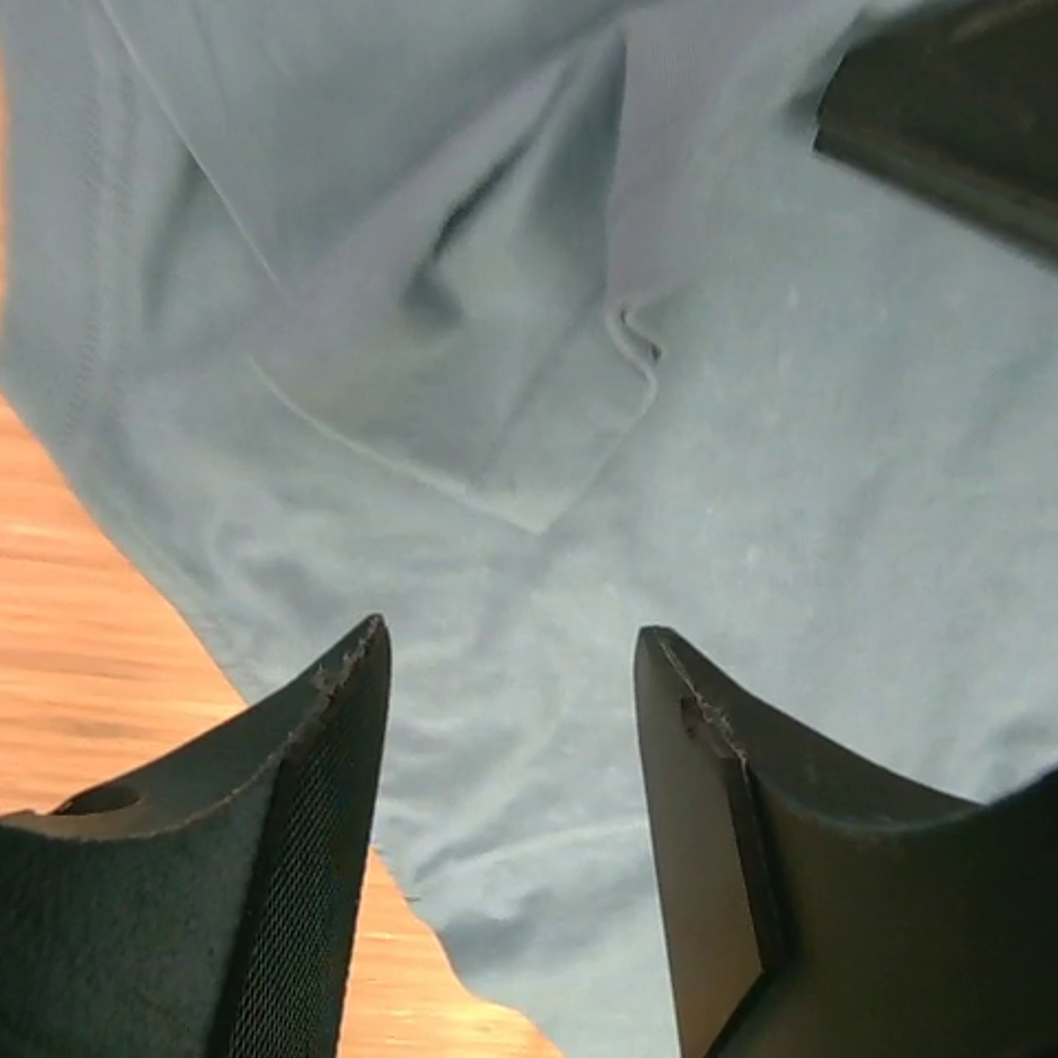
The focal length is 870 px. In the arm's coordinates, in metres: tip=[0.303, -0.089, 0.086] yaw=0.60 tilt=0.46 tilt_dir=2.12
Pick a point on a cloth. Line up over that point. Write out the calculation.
Cloth: pixel (362, 265)
Going straight down, the gripper lands at: (513, 487)
Offset right in the image ≈ -0.034 m
Offset up in the image ≈ 0.053 m
Image right, in the arm's axes = (cos(yaw), sin(yaw)) = (cos(0.60), sin(0.60)) = (0.825, 0.565)
Image up, in the arm's axes = (-sin(yaw), cos(yaw)) = (-0.565, 0.825)
Move = offset right × image right + offset up × image up = -0.034 × (0.825, 0.565) + 0.053 × (-0.565, 0.825) = (-0.058, 0.025) m
Target = tip + move = (0.303, -0.089) + (-0.058, 0.025) = (0.245, -0.064) m
Length of the move = √((-0.058)² + 0.025²) = 0.063 m
Lined up to begin with (within 0.02 m)? 0.063 ≥ 0.02, so no
